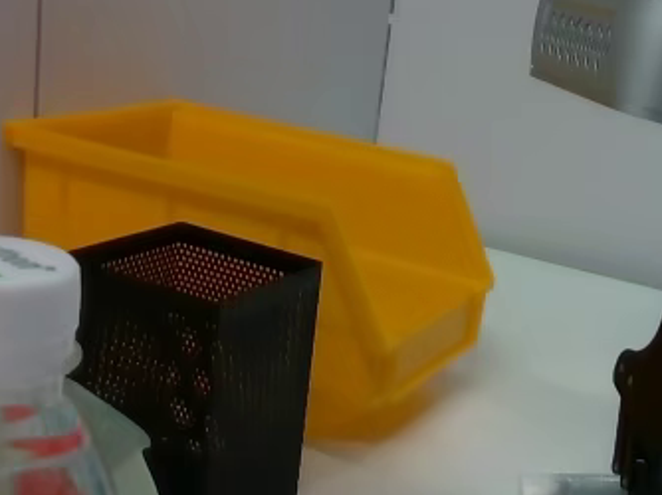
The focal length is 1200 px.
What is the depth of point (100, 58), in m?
0.645
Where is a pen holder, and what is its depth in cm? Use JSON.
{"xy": [201, 317], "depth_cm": 42.2}
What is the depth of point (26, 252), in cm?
22.7
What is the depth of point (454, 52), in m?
0.957
